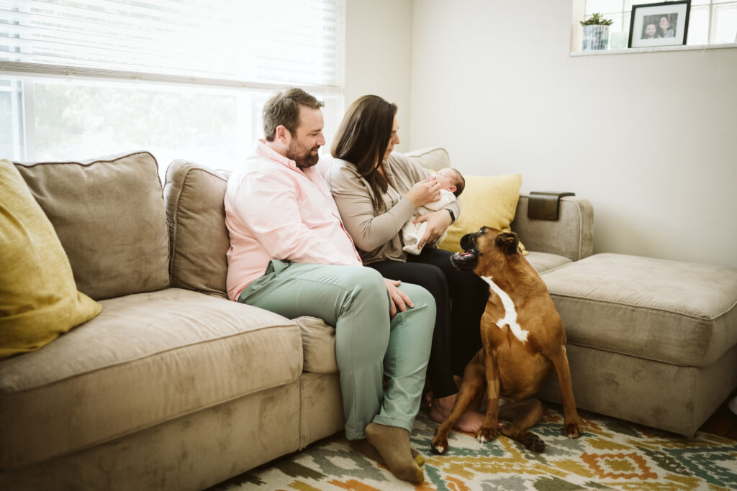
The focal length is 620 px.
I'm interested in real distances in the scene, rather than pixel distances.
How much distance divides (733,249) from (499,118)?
4.52ft

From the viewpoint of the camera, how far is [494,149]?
3574mm

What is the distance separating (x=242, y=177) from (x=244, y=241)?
209 millimetres

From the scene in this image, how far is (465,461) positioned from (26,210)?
139 centimetres

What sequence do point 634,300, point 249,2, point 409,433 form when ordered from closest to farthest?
point 409,433 < point 634,300 < point 249,2

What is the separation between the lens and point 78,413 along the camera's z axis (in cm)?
130

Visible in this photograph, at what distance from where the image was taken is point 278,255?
6.47ft

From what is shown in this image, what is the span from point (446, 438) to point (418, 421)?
0.22 metres

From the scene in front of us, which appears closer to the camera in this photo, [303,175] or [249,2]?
[303,175]

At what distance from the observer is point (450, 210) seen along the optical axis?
2.46 meters

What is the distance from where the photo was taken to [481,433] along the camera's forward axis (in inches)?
78.9

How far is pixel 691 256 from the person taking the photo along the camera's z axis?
3.03 m

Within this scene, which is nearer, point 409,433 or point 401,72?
point 409,433

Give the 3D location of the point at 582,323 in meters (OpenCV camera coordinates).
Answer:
(0.77, 0.28, 2.21)

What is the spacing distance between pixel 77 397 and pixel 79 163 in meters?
0.90

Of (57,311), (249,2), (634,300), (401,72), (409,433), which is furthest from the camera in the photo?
(401,72)

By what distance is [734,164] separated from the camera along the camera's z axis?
287cm

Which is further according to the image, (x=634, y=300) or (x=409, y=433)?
(x=634, y=300)

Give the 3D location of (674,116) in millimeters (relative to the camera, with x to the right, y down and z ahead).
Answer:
(1477, -625, 2980)

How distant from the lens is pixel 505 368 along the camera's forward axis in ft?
6.79

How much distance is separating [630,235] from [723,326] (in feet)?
3.83

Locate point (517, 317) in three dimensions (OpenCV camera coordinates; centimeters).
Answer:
(49, 24, 205)

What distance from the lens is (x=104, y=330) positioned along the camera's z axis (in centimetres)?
152
